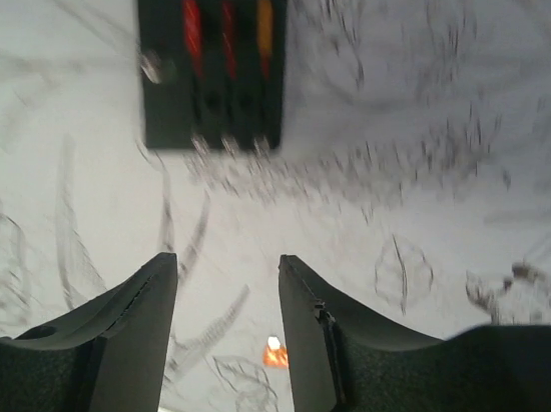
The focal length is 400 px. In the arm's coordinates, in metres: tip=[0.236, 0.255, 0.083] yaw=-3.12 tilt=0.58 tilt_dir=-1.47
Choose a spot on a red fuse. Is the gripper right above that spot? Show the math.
Red fuse: pixel (191, 8)
Going straight down, the gripper lands at: (230, 209)
Error right in the picture ≈ -0.014 m
Error up in the picture ≈ 0.094 m
Picture right, in the arm's axes = (cos(yaw), sin(yaw)) = (cos(-3.12), sin(-3.12)) = (-1.000, -0.022)
Picture up, in the arm's axes = (-sin(yaw), cos(yaw)) = (0.022, -1.000)
Move = error right × picture right + error up × picture up = -0.014 × (-1.000, -0.022) + 0.094 × (0.022, -1.000) = (0.016, -0.094) m
New position = tip + move = (0.236, 0.255) + (0.016, -0.094) = (0.252, 0.161) m
Distance to move = √(0.016² + (-0.094)²) = 0.095 m
Lined up (within 0.02 m)? 0.095 ≥ 0.02, so no
